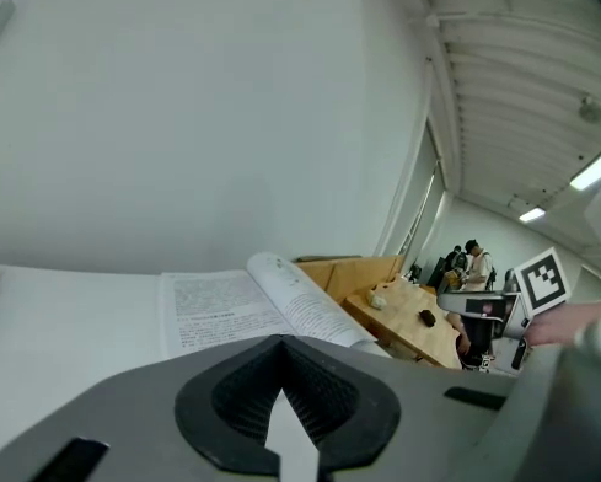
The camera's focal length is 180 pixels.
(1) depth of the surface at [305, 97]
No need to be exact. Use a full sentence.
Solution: Measured from the camera, the surface at [305, 97] is 50 centimeters away.
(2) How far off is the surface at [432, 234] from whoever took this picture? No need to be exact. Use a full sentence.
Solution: From the viewpoint of this photo, the surface at [432, 234] is 407 centimeters away.
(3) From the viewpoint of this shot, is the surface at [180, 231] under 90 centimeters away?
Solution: yes
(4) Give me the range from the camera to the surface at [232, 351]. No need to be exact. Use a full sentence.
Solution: The distance between the lens and the surface at [232, 351] is 8 centimeters.
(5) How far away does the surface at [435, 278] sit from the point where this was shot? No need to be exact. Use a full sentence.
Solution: Looking through the camera, the surface at [435, 278] is about 411 centimeters away.
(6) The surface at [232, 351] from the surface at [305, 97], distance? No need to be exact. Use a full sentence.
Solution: A string stretched from the surface at [232, 351] to the surface at [305, 97] would measure 65 centimeters.
